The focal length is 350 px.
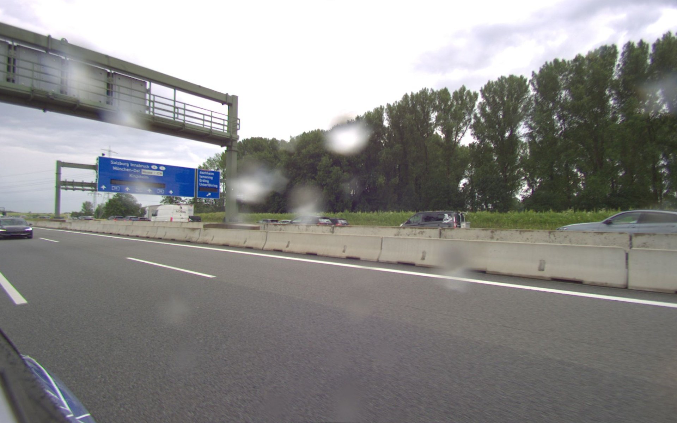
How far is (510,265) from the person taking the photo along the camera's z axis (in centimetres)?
845

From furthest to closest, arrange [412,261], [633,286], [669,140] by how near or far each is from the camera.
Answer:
[669,140], [412,261], [633,286]

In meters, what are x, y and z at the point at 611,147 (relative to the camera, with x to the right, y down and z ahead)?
(53.28, -11.72, 67.32)

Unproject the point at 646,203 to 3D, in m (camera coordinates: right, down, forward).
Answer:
(59.66, -1.34, 67.00)

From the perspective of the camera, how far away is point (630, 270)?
701 centimetres

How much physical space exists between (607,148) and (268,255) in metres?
78.9

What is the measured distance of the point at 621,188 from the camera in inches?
3016

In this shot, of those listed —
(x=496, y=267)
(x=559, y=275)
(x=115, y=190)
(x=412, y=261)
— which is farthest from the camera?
(x=115, y=190)

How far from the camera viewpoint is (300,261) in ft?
36.7

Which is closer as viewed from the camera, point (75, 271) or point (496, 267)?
point (496, 267)

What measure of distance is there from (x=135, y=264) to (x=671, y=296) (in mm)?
13289

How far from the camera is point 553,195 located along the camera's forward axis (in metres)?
76.8

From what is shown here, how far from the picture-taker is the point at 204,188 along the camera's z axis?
232ft

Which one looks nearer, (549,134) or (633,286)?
(633,286)

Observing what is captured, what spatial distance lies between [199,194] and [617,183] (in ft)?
290

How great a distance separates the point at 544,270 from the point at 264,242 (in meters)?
10.6

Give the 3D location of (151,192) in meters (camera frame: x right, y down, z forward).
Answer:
(-32.66, -3.11, 63.18)

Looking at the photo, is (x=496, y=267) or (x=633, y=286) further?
(x=496, y=267)

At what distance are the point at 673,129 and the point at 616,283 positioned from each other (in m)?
100

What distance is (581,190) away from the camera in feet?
241

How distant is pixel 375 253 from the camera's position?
11.2 m

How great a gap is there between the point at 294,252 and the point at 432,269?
5.85 meters

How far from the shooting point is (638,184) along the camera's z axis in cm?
6754
